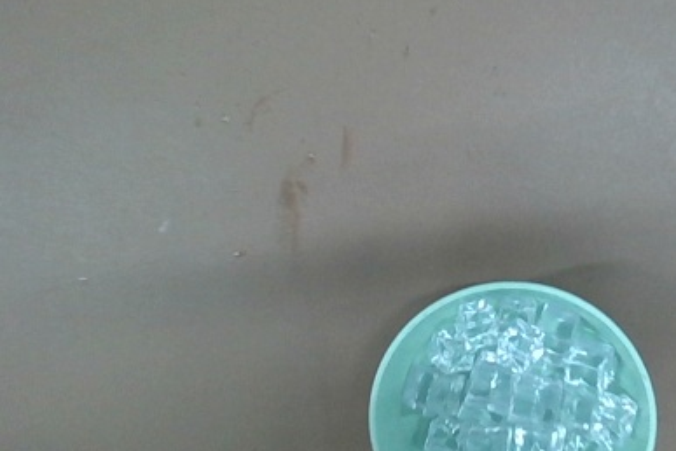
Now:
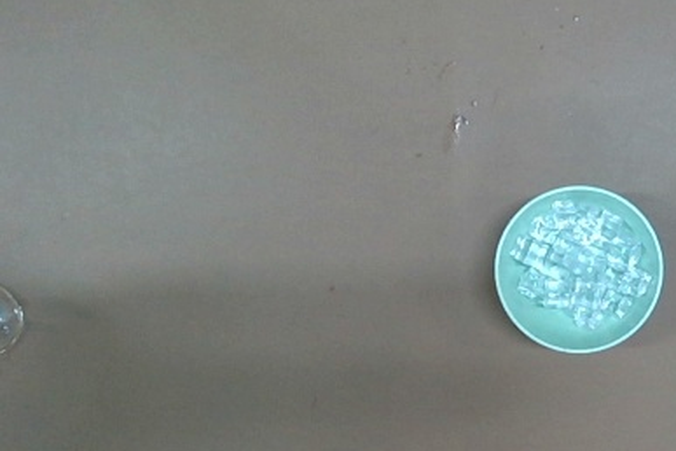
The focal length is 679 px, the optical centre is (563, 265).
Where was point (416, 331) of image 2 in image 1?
out of view
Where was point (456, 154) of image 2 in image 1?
[297, 243]
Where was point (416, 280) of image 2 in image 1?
[271, 448]
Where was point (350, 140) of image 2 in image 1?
[125, 245]
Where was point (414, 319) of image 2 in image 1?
out of view
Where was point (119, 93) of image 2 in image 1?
out of view
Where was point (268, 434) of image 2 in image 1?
out of view
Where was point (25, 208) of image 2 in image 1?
out of view
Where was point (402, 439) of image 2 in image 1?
out of view
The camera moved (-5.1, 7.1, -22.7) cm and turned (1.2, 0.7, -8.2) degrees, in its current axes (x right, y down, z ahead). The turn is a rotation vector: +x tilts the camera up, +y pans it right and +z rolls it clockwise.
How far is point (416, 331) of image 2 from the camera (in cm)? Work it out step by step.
Same point in image 1: out of view, so can't triangulate
Depth by eye ≈ 60.1 cm
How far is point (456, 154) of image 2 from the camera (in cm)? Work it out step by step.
Same point in image 1: (297, 243)
Lens distortion: small
With the camera's turn undone = (297, 243) rotated by (-1.2, -0.7, 8.2) degrees = (293, 219)
Disparity in x = 293 - 456 = -163 px
Pixels from centre = 293 - 563 = -270 px
Depth = (focal length · move right - pixels from centre · move ahead) / disparity = (679 · (-5.1) - (-270) · (-22.7)) / (-163) = (-3462.9 - 6129) / (-163) = -9591.9 / (-163) = 58.8 cm
